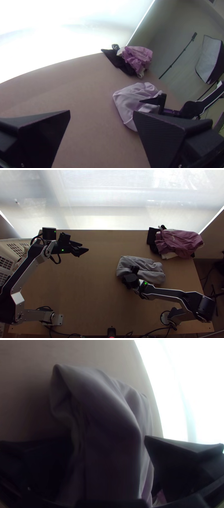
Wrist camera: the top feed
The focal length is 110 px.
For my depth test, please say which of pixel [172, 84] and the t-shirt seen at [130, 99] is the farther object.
pixel [172, 84]
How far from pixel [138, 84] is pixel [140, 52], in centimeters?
26.4
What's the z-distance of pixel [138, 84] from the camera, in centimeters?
54.0
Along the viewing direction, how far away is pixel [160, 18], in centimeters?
130.2
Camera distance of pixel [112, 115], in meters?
0.379
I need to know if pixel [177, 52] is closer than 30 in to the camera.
nope
